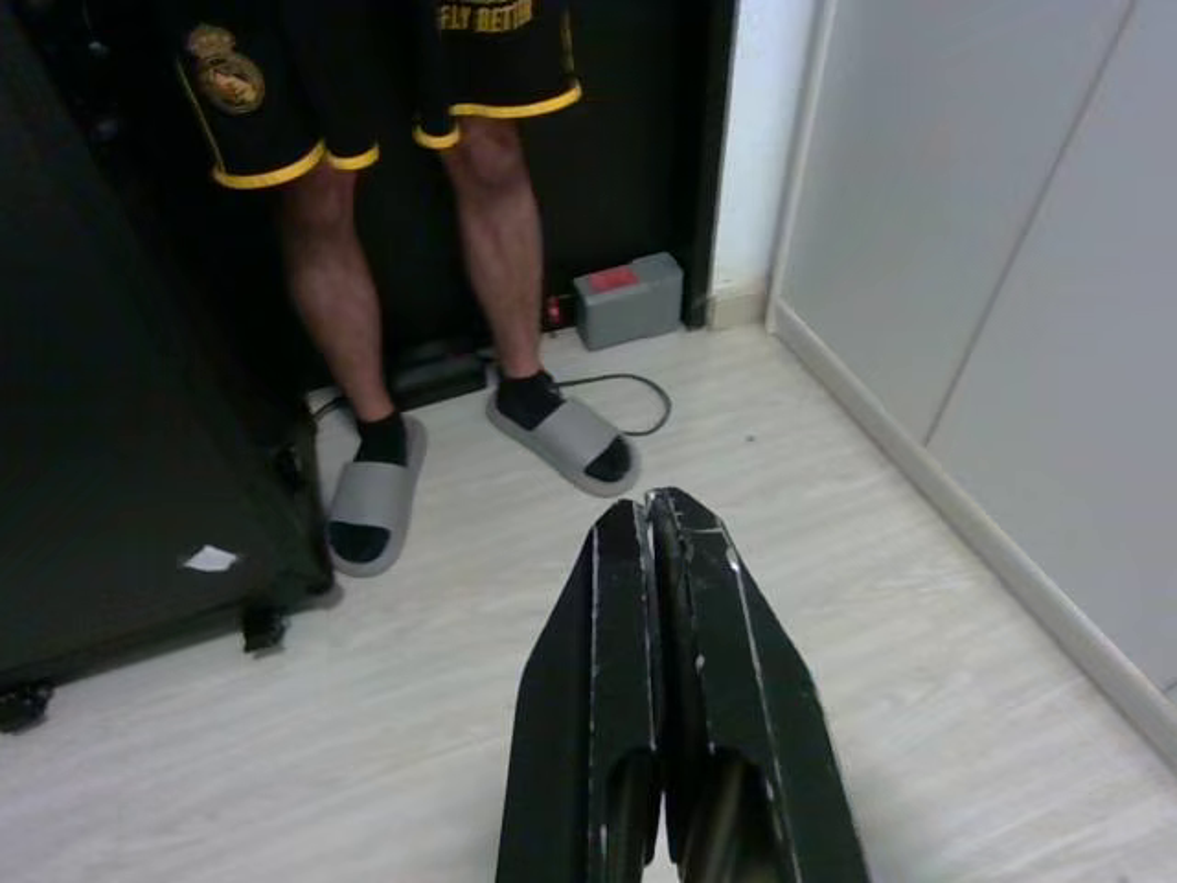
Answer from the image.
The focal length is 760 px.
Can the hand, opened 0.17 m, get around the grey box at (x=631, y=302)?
yes
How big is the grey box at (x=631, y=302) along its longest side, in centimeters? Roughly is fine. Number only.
18
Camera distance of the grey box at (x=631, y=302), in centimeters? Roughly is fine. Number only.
124
